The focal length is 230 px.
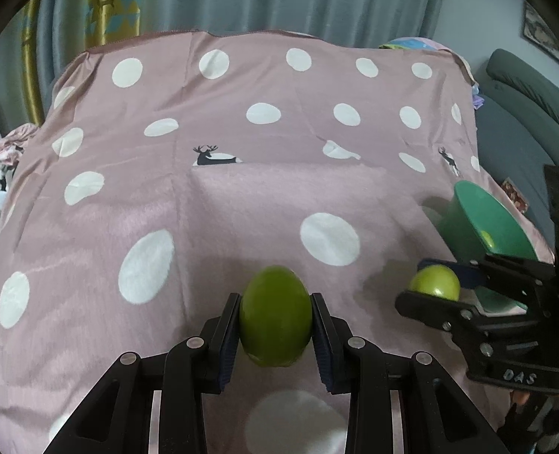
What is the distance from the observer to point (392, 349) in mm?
166

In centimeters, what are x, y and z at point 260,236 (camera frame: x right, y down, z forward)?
(-1.9, 1.0, 23.0)

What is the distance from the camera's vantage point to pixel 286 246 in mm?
229

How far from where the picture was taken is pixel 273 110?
1.408 feet

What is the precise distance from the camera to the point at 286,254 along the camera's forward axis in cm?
22.2

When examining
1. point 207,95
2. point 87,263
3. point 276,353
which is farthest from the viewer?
point 207,95

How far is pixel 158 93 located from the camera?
36.8 centimetres

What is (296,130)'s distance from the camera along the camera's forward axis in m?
0.408

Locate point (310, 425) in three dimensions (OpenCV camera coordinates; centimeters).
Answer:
(2.2, 13.8, 11.6)

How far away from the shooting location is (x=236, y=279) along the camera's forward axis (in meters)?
0.192

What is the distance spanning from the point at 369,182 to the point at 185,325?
277 mm

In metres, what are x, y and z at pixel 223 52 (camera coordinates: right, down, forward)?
(-0.118, -0.381, 0.381)

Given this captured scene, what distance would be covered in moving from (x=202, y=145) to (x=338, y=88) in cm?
36.9

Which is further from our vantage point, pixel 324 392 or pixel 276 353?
pixel 324 392

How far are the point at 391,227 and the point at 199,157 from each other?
27.7cm

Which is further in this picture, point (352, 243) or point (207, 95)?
point (207, 95)

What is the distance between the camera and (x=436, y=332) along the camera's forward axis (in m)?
0.175

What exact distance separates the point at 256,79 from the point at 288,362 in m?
0.518

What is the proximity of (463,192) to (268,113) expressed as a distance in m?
0.375

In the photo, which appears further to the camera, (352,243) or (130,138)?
(130,138)

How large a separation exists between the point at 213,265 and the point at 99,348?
0.418 ft

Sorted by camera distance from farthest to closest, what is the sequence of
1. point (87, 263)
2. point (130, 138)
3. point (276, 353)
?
point (130, 138) > point (87, 263) > point (276, 353)

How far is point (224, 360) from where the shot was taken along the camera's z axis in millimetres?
71
